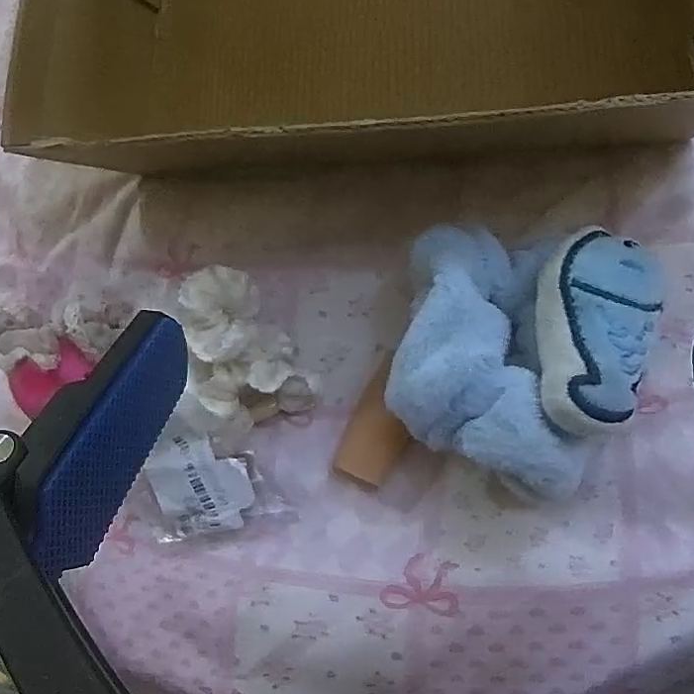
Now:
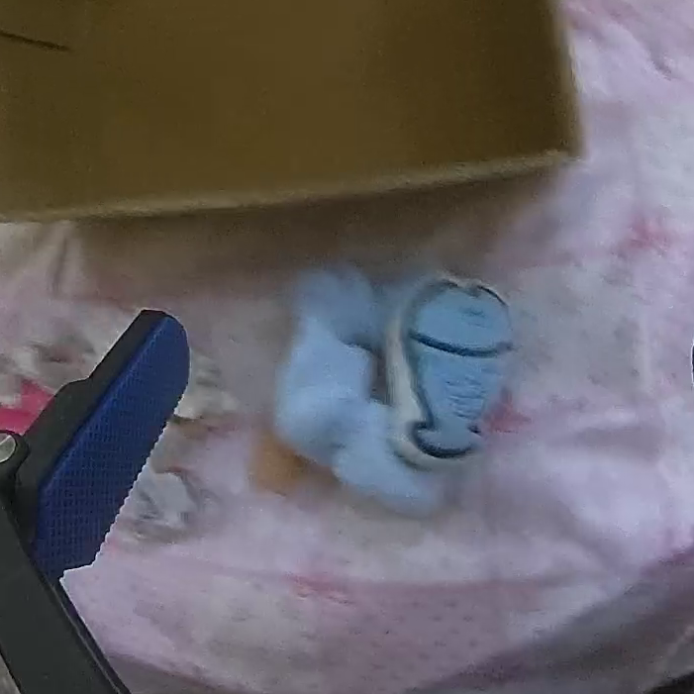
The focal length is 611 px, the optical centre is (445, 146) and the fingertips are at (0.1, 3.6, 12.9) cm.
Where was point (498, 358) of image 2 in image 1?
[656, 317]
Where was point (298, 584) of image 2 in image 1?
[388, 593]
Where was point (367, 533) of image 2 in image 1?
[477, 531]
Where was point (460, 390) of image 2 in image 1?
[625, 344]
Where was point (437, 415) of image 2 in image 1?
[602, 368]
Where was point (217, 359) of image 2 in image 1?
[298, 338]
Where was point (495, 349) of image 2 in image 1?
[654, 307]
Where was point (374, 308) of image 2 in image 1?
[508, 268]
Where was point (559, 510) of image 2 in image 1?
out of view
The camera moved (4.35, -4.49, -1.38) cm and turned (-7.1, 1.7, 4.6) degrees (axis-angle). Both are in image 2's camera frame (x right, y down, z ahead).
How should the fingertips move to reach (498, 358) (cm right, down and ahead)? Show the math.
Same point in image 1: (656, 317)
Lens distortion: too large to triangulate
Depth by eye ~ 18.8 cm
Right of the camera ~ 1.7 cm
Down from the camera ~ 6.8 cm
From the fingertips = (right, down, depth) - fingertips = (1.7, 6.8, 18.8) - (0.1, 3.6, 12.9) = (1.6, 3.2, 5.9) cm
Would closing now pinch that exact spot? no
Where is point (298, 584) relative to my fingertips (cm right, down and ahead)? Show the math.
Same point in image 1: (388, 593)
Lens distortion: too large to triangulate
Depth by eye ~ 18.5 cm
Right of the camera ~ -5.6 cm
Down from the camera ~ 16.8 cm
From the fingertips = (right, down, depth) - fingertips = (-5.6, 16.8, 18.5) - (0.1, 3.6, 12.9) = (-5.7, 13.2, 5.6) cm
Would closing now pinch that exact spot? no
